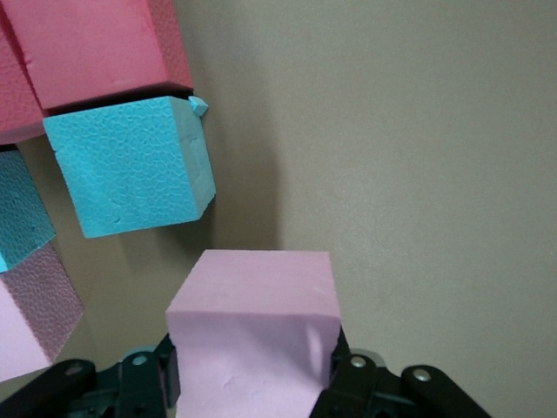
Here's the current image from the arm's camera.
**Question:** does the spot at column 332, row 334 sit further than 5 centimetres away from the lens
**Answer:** Yes

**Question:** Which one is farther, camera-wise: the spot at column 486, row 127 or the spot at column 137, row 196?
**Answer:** The spot at column 486, row 127

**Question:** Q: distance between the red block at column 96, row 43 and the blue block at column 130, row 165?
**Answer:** 5.3 centimetres

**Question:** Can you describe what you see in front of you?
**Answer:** Several coloured blocks in pinkish red, blue and pale pink sit on a plain beige-grey surface, mostly towards the left. A pale pink block is at the bottom, between the black fingers of my gripper. The right side of the view is mostly empty.

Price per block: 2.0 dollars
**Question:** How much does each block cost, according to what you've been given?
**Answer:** Each block costs 2.0 dollars.

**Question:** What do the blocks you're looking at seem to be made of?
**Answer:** Foam, by the look of it

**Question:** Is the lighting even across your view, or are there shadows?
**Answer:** Soft light with visible shadows

